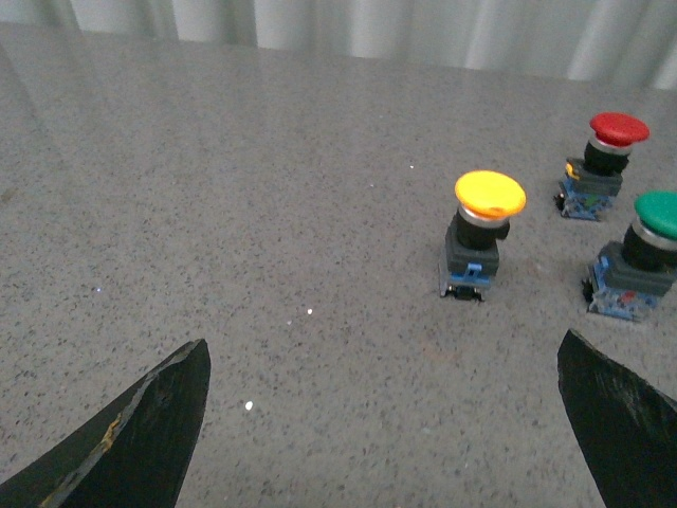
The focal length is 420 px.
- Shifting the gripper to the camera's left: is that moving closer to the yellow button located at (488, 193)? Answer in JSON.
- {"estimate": "no"}
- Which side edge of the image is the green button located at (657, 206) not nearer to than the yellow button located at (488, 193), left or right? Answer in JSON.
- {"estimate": "left"}
